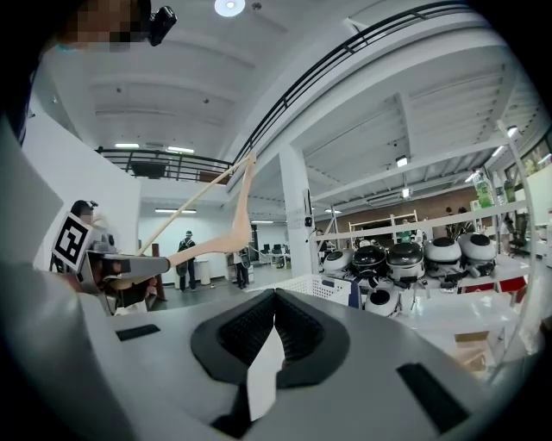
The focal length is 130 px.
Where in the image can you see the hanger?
(208,245)

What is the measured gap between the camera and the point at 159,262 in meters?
0.169

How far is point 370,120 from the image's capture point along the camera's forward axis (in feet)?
4.174

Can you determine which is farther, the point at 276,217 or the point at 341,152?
the point at 276,217

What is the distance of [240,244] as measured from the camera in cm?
26.1

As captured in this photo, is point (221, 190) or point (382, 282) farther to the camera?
point (221, 190)

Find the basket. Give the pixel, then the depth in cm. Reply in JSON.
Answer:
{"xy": [315, 285], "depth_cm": 59.8}

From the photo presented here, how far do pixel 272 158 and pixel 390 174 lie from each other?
149.0 cm

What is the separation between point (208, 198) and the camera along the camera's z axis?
3.073m

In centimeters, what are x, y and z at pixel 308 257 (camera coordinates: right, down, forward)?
(35.0, 37.3, 137.5)

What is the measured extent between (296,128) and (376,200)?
4.627 m

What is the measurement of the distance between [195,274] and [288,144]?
4145mm

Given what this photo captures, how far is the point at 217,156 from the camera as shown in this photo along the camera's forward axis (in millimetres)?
4807

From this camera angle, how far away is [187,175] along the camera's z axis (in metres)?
3.204

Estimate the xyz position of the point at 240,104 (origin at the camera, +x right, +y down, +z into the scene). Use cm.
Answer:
(-110.4, -364.0, 311.0)

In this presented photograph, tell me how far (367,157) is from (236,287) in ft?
14.710

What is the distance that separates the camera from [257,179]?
95.62 inches

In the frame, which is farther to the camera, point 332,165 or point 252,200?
point 252,200

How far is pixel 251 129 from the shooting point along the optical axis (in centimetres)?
355.0
